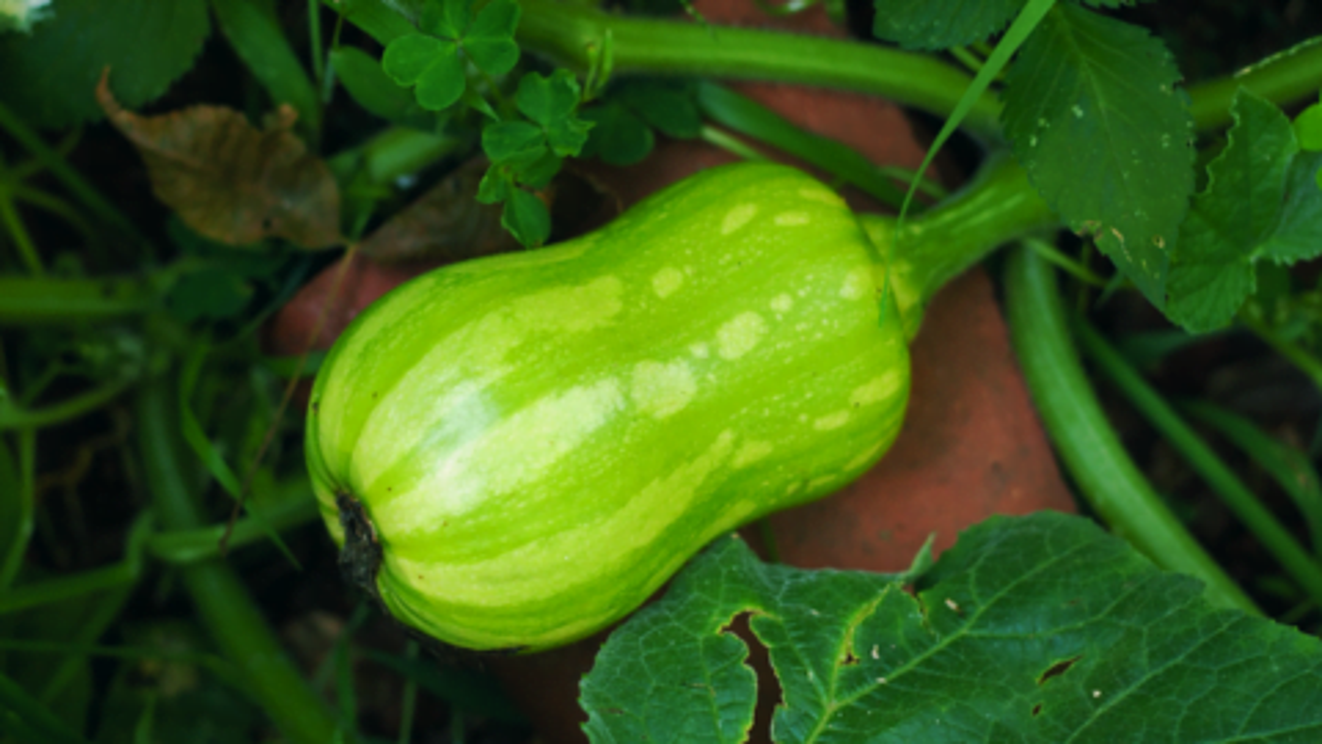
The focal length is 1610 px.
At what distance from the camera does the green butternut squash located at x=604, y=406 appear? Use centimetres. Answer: 43.6cm
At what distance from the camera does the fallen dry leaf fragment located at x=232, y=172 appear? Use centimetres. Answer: 51.6cm
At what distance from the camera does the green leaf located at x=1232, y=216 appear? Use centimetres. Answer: 47.3cm
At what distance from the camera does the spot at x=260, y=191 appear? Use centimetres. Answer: 52.0cm
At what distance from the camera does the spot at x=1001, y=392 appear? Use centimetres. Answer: 54.4cm
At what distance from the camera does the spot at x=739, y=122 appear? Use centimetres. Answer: 52.6cm
